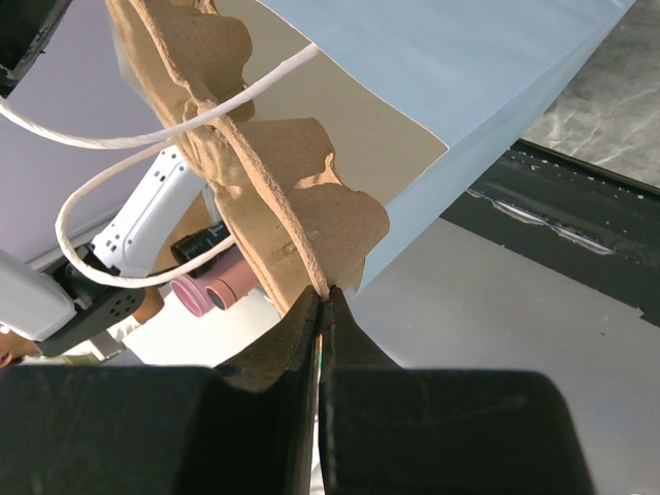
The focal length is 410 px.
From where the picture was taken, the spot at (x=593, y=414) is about 20 in away.
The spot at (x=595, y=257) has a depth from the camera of 16 in.
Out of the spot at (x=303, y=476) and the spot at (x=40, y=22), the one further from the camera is the spot at (x=40, y=22).
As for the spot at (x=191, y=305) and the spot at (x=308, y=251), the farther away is the spot at (x=191, y=305).
